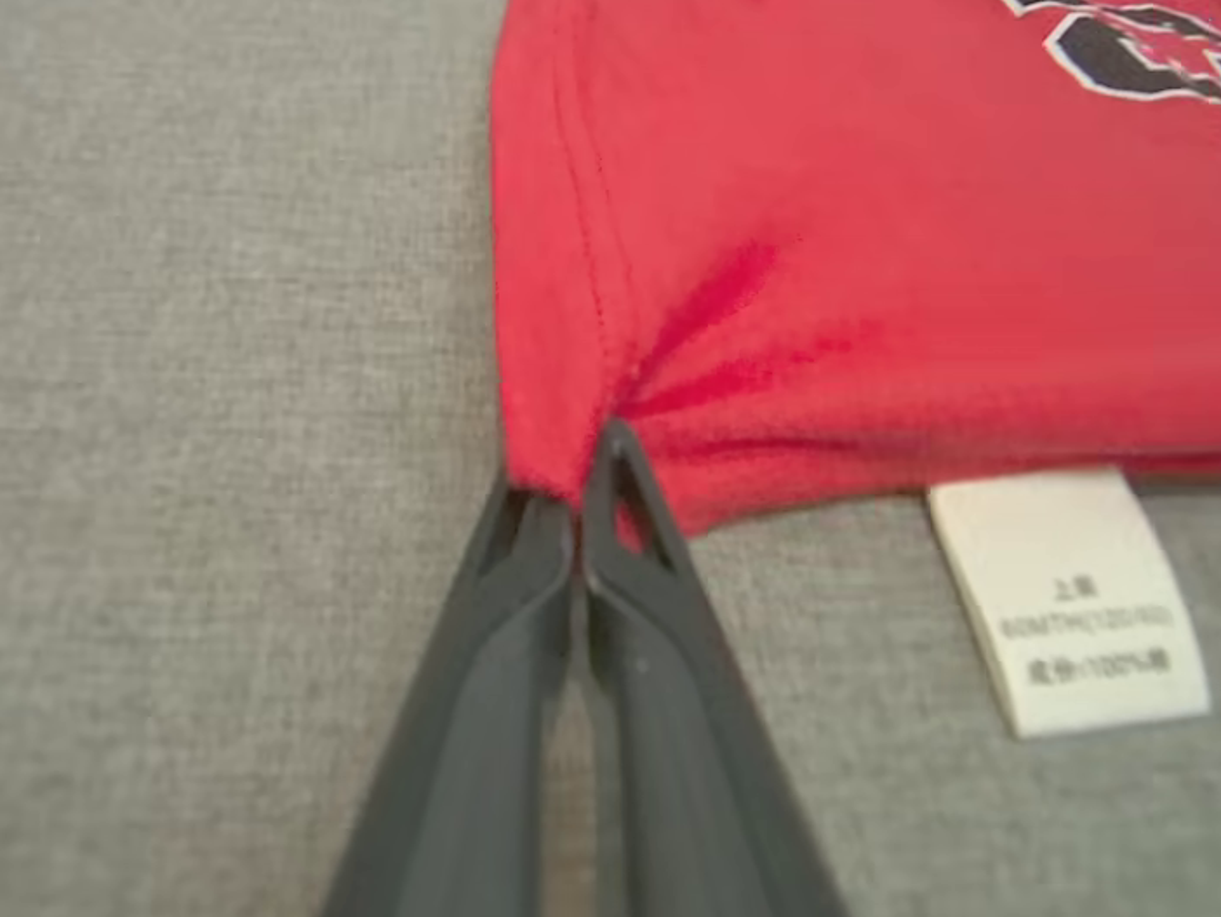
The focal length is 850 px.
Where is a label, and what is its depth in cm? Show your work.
Pixel: (1049, 538)
Edge pixels: (1026, 476), (1119, 725)
Size in pixels = √((1119 − 1026)² + (725 − 476)²) = 266 px
Actual size ≈ 3.2 cm
Depth = focal length × actual size ÷ size in pixels = 850 × 3.2 ÷ 266 = 10.2 cm
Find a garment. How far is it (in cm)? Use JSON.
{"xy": [1002, 187], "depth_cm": 15.5}
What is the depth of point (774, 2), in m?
0.193
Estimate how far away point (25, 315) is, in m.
0.117
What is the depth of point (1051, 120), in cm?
17.3
